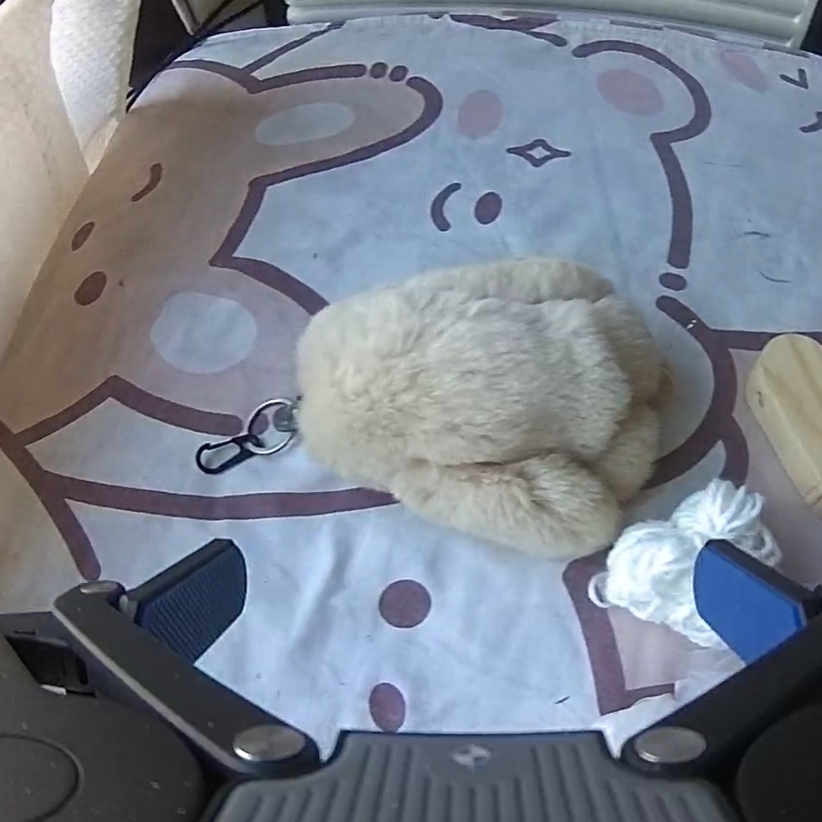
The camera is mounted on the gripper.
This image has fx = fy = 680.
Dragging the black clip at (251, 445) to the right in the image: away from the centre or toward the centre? Toward the centre.
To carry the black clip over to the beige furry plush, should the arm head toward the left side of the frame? No.
